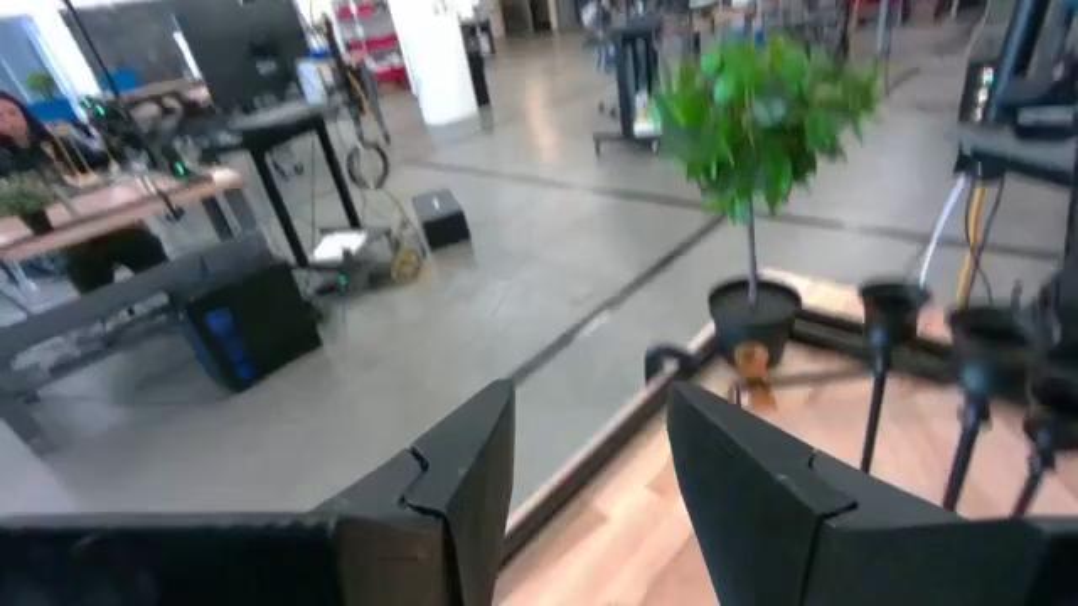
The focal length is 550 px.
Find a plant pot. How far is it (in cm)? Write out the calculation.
Position in the image: (758, 322)
Edges: (713, 318), (791, 325)
Apparent size = √((791 − 713)² + (325 − 318)²) = 78 px
True size ≈ 9.8 cm
Depth = focal length × true size / apparent size = 550 × 9.8 / 78 = 69.1 cm
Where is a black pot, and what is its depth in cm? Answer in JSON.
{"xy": [36, 219], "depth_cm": 217.0}
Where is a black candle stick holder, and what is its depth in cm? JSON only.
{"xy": [893, 300], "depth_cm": 26.5}
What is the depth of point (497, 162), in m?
4.779
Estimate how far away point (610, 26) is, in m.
3.747
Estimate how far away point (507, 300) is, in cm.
275.5
